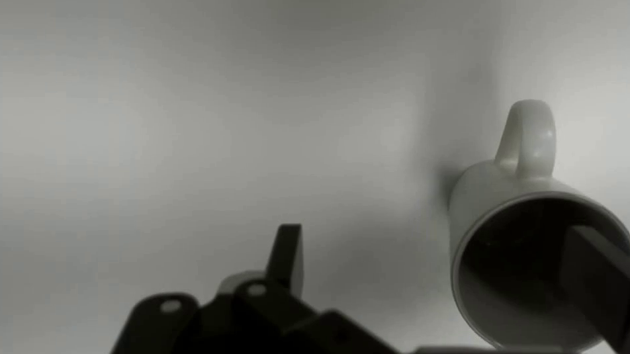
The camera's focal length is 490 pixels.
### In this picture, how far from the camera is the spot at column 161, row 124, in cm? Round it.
37 centimetres

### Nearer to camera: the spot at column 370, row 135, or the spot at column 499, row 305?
the spot at column 499, row 305

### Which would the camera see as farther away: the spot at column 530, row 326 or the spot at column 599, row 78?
the spot at column 599, row 78

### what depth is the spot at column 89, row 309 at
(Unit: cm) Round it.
43 centimetres

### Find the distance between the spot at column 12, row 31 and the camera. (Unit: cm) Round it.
38 centimetres

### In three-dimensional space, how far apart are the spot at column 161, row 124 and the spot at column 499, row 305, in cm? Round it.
27 centimetres

